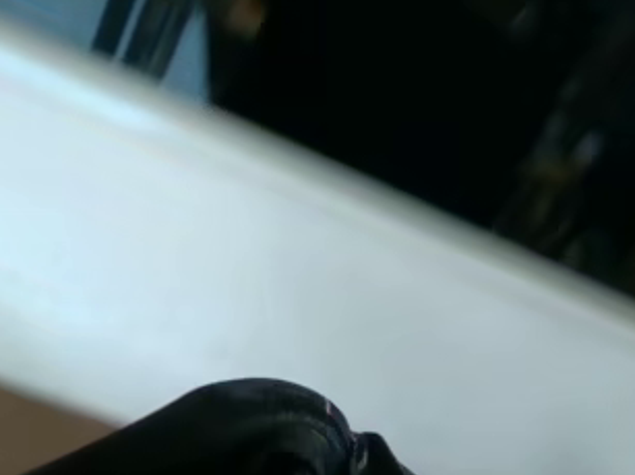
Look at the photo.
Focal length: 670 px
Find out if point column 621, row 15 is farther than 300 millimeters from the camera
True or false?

True

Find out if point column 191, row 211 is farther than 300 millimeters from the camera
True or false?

True

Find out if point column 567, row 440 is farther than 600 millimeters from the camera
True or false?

True

